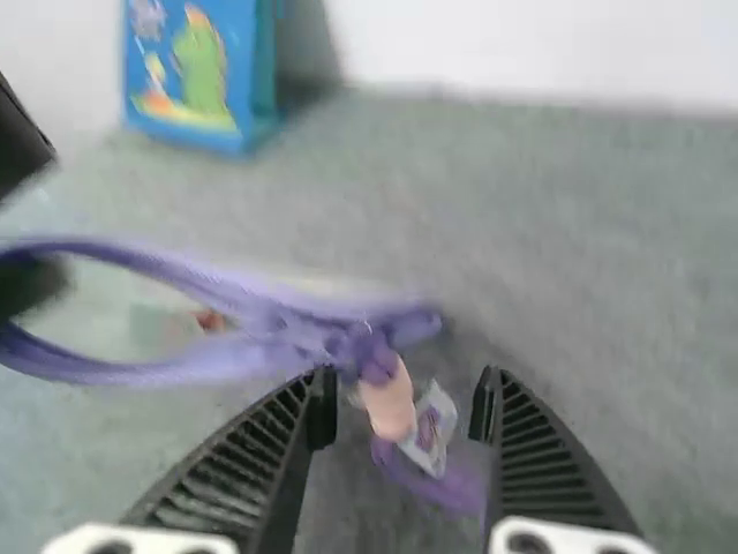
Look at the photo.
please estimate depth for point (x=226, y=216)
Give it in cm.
44.7 centimeters.

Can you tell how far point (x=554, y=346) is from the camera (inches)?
11.4 inches.

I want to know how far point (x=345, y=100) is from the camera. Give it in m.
0.534 meters.

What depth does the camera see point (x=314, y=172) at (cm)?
46.1 centimeters.

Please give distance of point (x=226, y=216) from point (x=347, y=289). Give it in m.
0.154 meters.

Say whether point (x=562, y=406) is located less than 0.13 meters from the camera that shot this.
No.

